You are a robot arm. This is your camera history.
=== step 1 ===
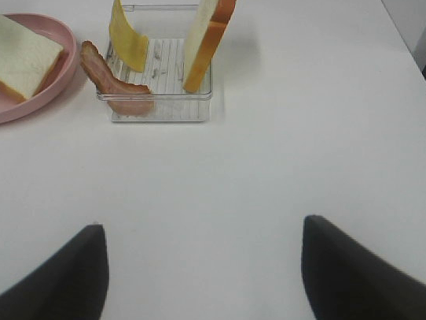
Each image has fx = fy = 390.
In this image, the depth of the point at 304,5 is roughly 622 millimeters.
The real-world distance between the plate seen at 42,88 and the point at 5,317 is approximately 481 millimeters.
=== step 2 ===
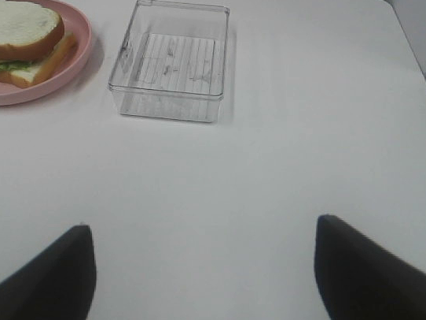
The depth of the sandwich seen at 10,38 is 457 millimeters.
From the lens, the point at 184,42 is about 564 millimeters away.
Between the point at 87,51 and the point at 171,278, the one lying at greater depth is the point at 87,51.
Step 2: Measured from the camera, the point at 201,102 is 445 millimeters away.
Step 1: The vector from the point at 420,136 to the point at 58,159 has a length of 408 millimeters.
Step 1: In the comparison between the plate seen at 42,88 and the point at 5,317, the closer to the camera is the point at 5,317.
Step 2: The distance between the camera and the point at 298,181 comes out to 427 millimeters.
